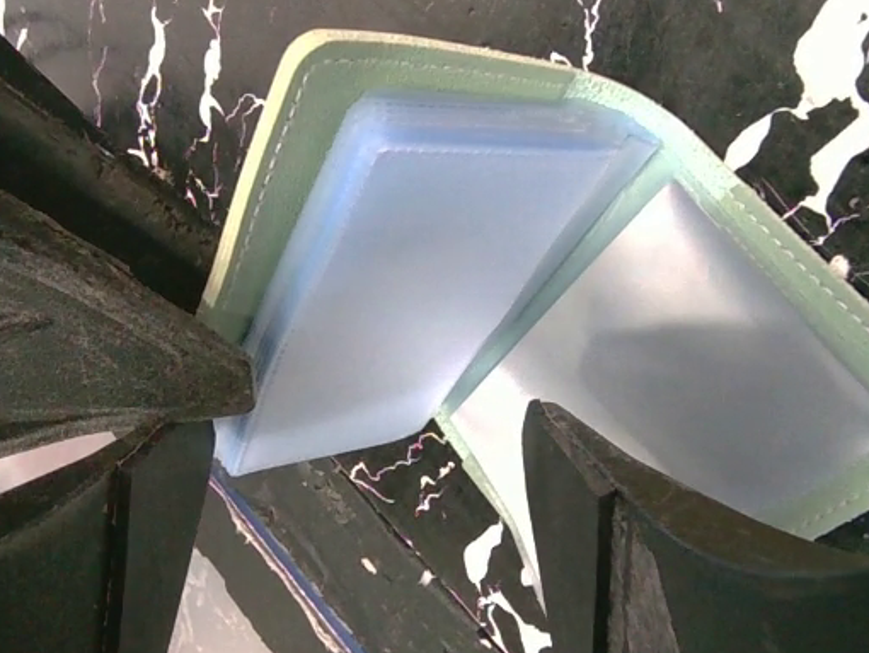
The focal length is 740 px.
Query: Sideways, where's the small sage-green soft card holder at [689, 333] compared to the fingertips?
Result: 0.064 metres to the right
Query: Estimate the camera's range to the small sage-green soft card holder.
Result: 0.143 metres
